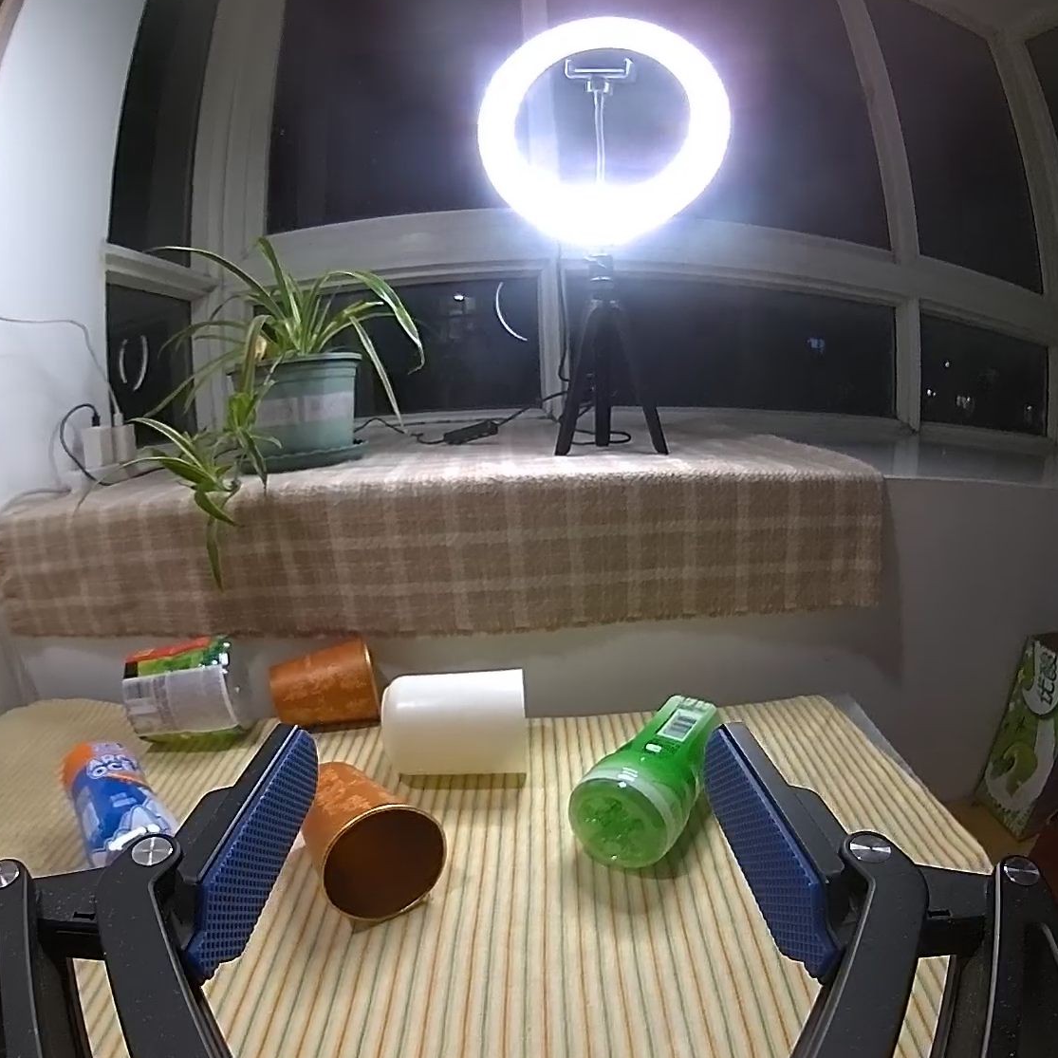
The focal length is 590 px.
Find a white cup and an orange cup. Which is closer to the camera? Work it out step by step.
White cup: pixel (439, 723), depth ≈ 36.6 cm
Orange cup: pixel (324, 689), depth ≈ 43.1 cm
Comparison: 36.6 < 43.1
Closer: white cup
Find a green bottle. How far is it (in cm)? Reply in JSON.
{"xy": [629, 809], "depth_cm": 28.7}
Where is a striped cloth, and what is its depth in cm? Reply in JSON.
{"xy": [582, 1011], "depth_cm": 21.2}
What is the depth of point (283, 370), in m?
0.521
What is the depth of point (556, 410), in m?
1.135
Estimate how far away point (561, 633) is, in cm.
48.8
